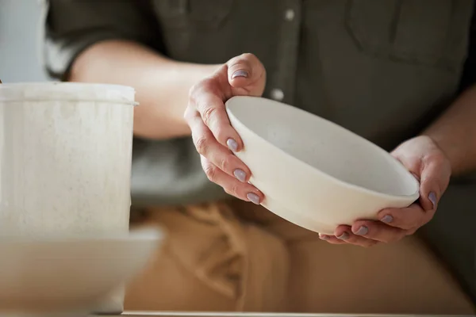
Q1. I'd like the real length of the bowl rim at (x=318, y=170), please. Report lengths in millimetres.
A1. about 162 millimeters

Q2. please estimate depth for the bowl rim at (x=318, y=170)
Report lengths in millimetres.
A2. about 663 millimeters

